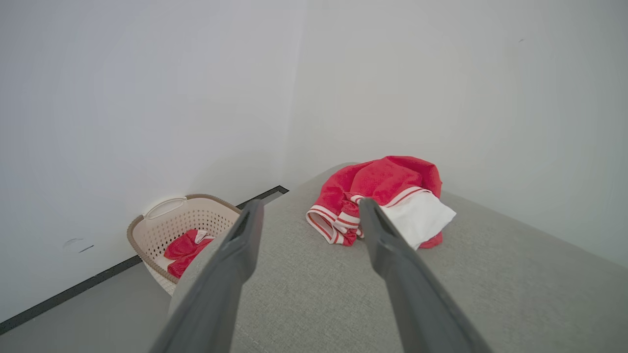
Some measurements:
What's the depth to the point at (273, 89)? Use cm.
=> ~80.4 centimetres
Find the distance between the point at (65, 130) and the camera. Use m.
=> ~0.423 metres
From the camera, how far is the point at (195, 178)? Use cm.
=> ~70.5 centimetres
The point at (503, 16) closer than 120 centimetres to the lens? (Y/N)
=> Y
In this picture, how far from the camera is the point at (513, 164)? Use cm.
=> ~58.1 centimetres
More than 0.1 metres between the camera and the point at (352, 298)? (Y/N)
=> Y
